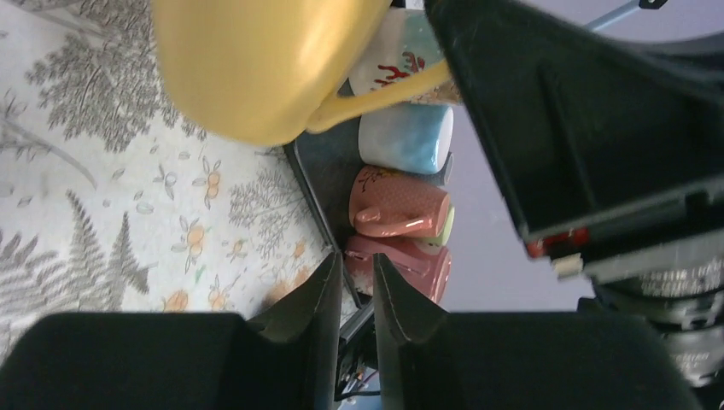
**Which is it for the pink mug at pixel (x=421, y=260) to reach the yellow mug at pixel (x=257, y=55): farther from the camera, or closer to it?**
closer

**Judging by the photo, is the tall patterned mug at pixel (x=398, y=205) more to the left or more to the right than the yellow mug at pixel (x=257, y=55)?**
right

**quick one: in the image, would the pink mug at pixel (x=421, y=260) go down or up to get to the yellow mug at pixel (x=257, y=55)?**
up

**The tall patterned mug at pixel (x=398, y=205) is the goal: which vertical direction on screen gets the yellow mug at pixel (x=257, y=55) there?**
down

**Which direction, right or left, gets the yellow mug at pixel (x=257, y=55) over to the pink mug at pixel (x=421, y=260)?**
right

